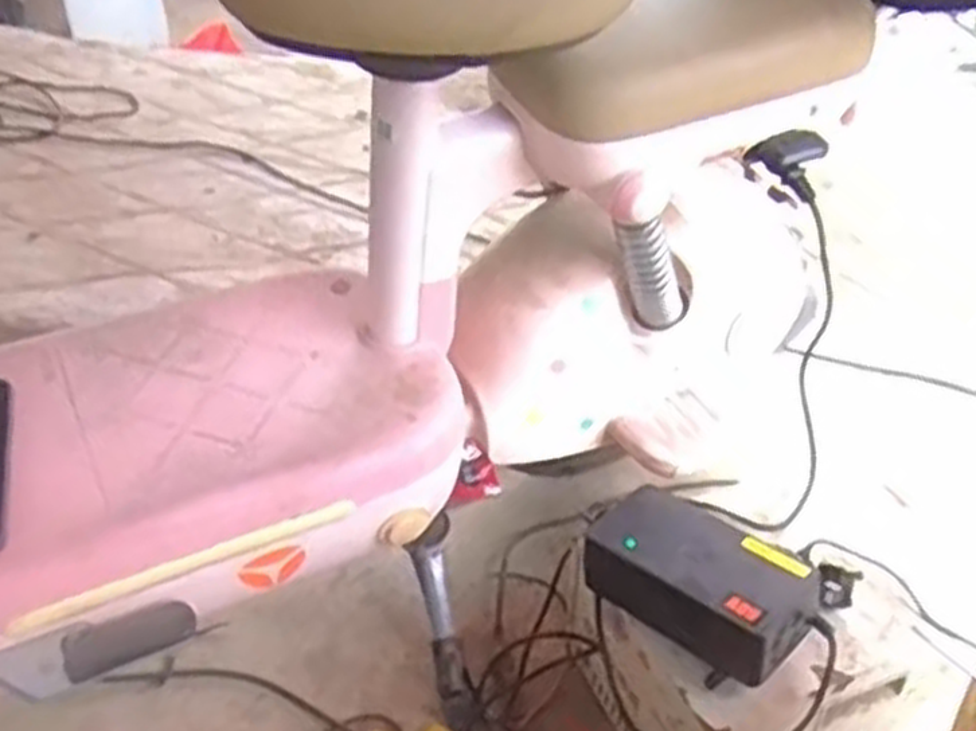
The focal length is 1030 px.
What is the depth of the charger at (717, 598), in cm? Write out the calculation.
Edges: (600, 515), (799, 643)
True size ≈ 18.8 cm
Size in the image = √((799 - 600)² + (643 - 515)²) = 237 px
Depth = focal length × true size / size in the image = 1030 × 18.8 / 237 = 81.7 cm
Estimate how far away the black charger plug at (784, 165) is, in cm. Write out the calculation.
Edges: (744, 154), (814, 201)
True size ≈ 7.4 cm
Size in the image = √((814 - 744)² + (201 - 154)²) = 84 px
Depth = focal length × true size / size in the image = 1030 × 7.4 / 84 = 90.7 cm
